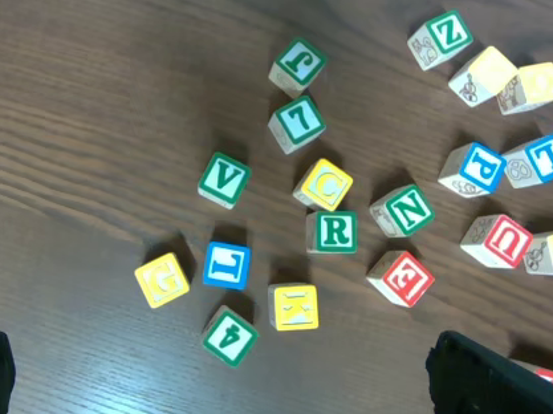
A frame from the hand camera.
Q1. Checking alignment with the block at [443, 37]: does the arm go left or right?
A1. right

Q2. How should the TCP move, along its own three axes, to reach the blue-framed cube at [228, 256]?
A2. right by 1 centimeter, down by 10 centimeters, forward by 19 centimeters

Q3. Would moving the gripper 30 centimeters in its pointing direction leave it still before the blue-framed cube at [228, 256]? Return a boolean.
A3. false

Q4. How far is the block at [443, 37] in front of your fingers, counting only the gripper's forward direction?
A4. 29 centimeters

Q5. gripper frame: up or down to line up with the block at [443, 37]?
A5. up

